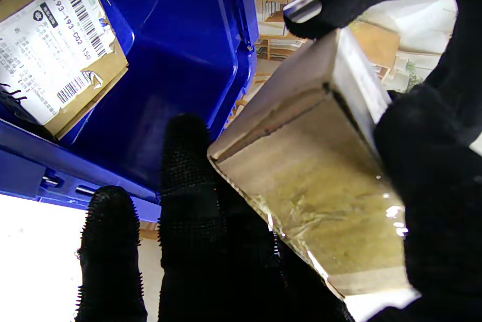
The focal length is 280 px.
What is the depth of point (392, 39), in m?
0.880
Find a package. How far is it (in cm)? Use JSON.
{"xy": [294, 154], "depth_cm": 8.4}
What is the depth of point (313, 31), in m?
0.135
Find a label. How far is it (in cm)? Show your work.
Position in the image: (35, 50)
Edges: (3, 87), (99, 3)
Apparent size = sqrt((99 - 3)^2 + (87 - 3)^2) = 128 px
True size: about 10.0 cm
Depth = focal length * true size / apparent size = 280 * 10.0 / 128 = 21.9 cm
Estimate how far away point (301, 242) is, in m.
0.109
